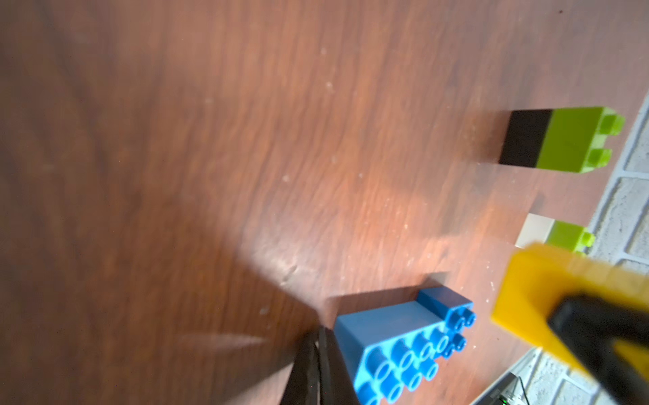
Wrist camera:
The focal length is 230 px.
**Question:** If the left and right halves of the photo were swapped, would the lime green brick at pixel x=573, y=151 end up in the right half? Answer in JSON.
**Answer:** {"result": "no"}

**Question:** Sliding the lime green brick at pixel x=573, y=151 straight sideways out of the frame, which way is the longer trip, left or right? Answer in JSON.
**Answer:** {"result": "left"}

